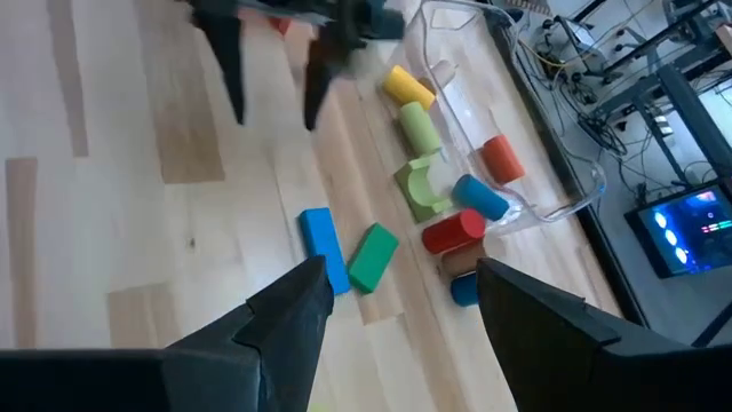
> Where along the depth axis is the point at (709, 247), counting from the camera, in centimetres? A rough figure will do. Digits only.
225
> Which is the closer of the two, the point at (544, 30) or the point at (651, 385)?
point at (651, 385)
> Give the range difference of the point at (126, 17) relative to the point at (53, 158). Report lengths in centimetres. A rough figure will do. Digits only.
7
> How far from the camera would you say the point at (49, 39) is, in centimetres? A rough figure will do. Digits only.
28
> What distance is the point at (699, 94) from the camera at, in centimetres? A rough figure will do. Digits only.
257
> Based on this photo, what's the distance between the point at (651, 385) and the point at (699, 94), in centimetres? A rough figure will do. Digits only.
349
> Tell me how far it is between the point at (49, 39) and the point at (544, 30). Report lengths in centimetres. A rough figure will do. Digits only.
346
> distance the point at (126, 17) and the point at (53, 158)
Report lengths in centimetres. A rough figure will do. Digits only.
15
